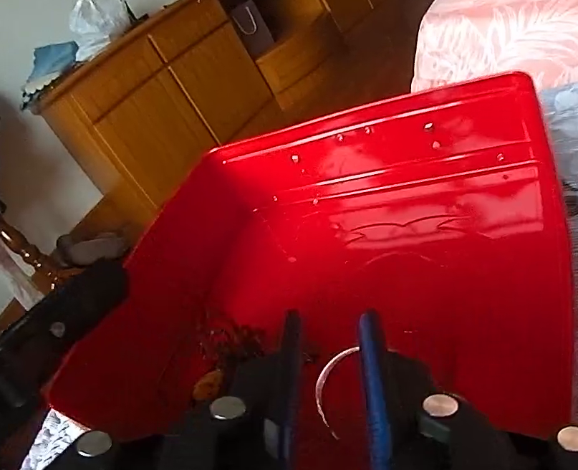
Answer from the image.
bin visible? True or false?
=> True
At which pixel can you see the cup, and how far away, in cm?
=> No cup in view
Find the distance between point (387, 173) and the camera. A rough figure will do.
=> ~30 cm
